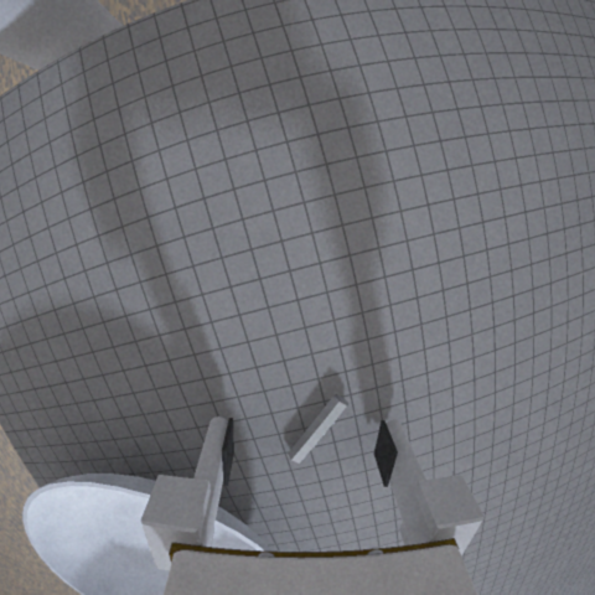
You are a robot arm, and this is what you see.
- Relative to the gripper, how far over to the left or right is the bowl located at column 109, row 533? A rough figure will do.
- Should be 13 cm to the left.
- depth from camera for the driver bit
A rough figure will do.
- It's roughly 17 cm from the lens.
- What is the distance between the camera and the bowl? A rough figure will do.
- That's 20 cm.
